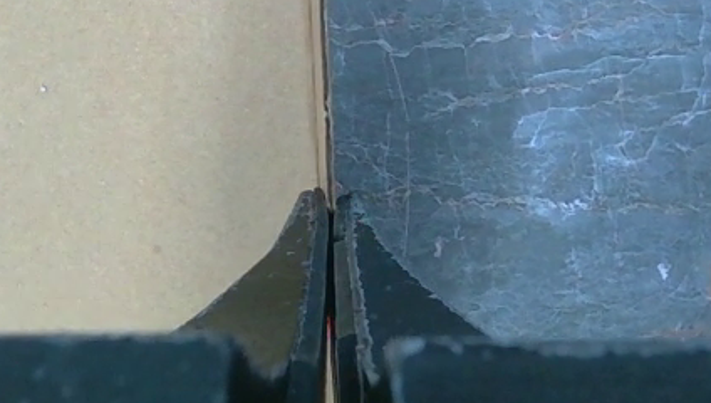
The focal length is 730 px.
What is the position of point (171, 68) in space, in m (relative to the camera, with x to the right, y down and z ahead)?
(-0.044, -0.032, 0.172)

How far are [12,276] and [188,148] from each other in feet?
0.209

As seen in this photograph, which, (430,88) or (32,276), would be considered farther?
(430,88)

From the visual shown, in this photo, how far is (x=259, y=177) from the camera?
173mm

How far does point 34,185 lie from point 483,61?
15.2 centimetres

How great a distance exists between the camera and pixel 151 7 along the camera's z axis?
0.169m

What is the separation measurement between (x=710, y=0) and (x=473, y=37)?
0.281ft

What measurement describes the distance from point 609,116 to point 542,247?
0.169 feet

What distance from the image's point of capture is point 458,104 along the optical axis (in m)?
0.251

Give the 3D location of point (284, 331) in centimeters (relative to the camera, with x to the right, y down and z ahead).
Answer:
(-0.8, 1.4, 8.0)

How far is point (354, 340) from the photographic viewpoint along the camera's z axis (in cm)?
7.9

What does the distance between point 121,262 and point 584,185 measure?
0.150m

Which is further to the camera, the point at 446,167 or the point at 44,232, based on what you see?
the point at 446,167

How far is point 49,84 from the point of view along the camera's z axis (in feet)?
0.584

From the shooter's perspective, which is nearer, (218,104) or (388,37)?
(218,104)

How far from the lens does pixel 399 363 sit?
0.036m

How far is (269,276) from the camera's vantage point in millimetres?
99

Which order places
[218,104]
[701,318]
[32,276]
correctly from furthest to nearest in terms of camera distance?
[701,318] → [32,276] → [218,104]

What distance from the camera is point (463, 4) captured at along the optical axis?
0.842 feet

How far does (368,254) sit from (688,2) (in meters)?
0.204

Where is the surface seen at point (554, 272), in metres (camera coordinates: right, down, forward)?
(0.065, 0.023, 0.241)

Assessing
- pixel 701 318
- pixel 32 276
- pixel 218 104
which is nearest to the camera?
pixel 218 104

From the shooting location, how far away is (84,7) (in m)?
0.172
